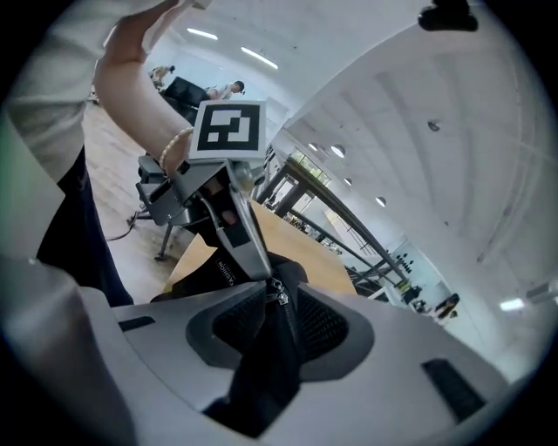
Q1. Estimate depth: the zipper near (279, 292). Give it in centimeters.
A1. approximately 13 centimetres

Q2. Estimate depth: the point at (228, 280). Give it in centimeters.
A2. approximately 16 centimetres

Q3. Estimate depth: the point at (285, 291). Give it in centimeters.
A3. approximately 13 centimetres

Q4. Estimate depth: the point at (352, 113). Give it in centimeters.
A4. approximately 309 centimetres

